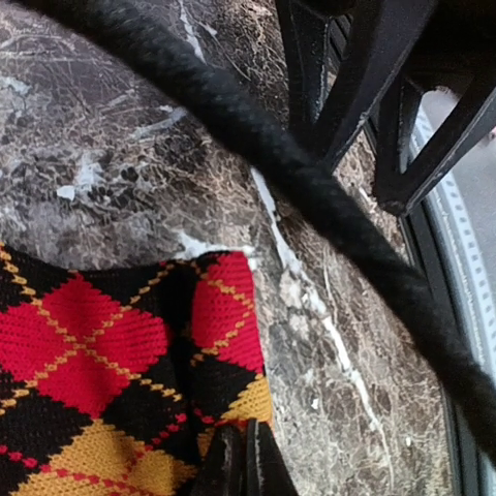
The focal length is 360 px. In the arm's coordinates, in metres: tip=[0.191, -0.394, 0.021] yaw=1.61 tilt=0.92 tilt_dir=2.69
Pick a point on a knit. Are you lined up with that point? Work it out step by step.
Knit: at (63, 381)
Where the gripper would land if it went straight down: (222, 432)
Gap right in the image ≈ -0.049 m
Gap up in the image ≈ 0.015 m
Image right, in the arm's axes = (cos(yaw), sin(yaw)) = (cos(1.61), sin(1.61)) = (-0.039, 0.999)
Image up, in the arm's axes = (-sin(yaw), cos(yaw)) = (-0.999, -0.039)
Move = gap right * image right + gap up * image up = -0.049 * (-0.039, 0.999) + 0.015 * (-0.999, -0.039) = (-0.013, -0.050) m
New position = tip + move = (0.191, -0.394) + (-0.013, -0.050) = (0.178, -0.444) m
Length of the move = sqrt((-0.013)^2 + (-0.050)^2) = 0.052 m
Lined up (within 0.02 m)? 0.052 >= 0.02, so no
